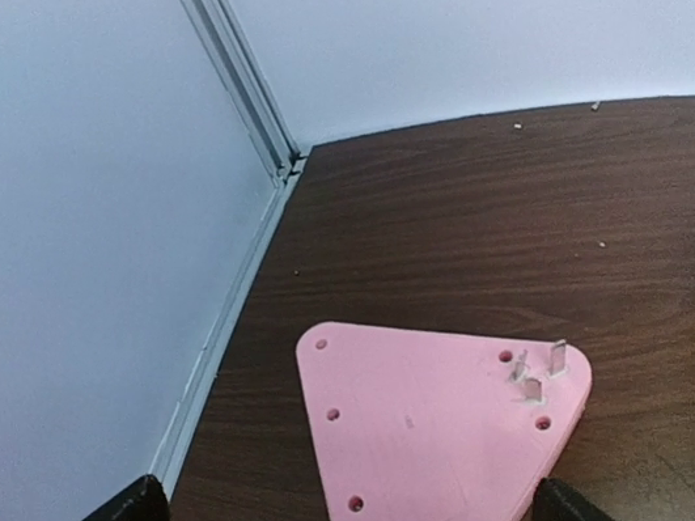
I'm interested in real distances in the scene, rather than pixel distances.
Find the distance between the spot at pixel (436, 295) and the spot at pixel (272, 16). No need to be exact.
About 32 cm, straight-line.
For my depth test, please say which of the spot at pixel (634, 436) and the spot at pixel (62, 242) is the farther object.
It would be the spot at pixel (62, 242).
How far back from the lens is the spot at pixel (253, 398)? No need to be exact.
Close to 24 cm.
please estimate depth for the spot at pixel (436, 295)
No need to be exact.
It's about 25 cm away.
